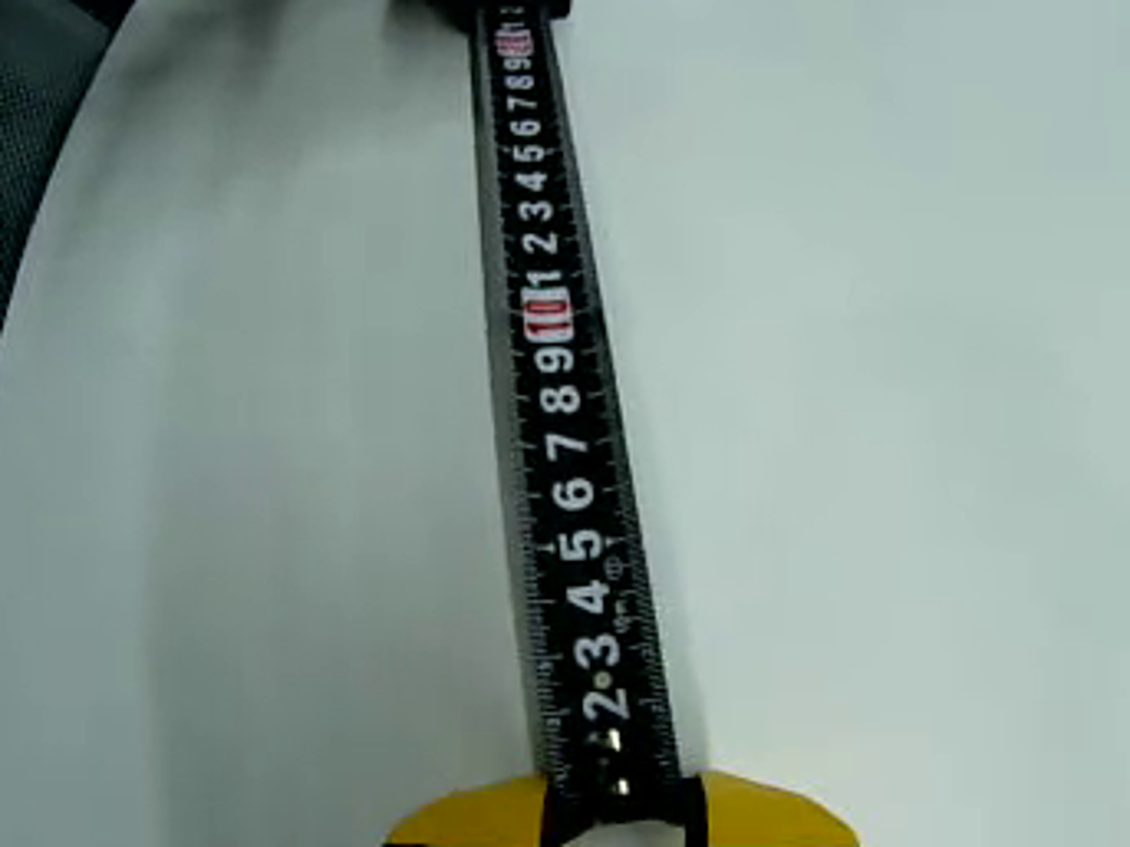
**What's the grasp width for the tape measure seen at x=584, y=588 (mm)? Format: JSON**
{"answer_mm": 22}

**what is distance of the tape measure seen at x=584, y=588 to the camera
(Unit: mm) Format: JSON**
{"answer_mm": 120}

